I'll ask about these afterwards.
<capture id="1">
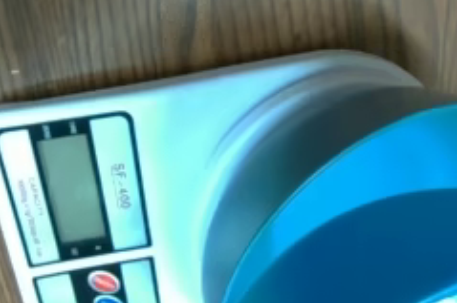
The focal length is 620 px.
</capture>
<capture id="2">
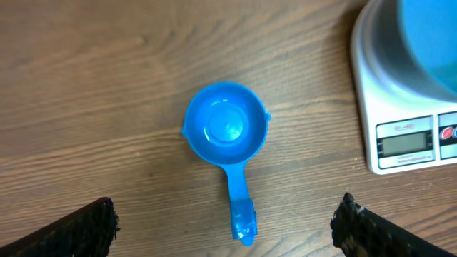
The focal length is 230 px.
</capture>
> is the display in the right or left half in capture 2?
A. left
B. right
B
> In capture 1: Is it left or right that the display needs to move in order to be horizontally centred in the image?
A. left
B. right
B
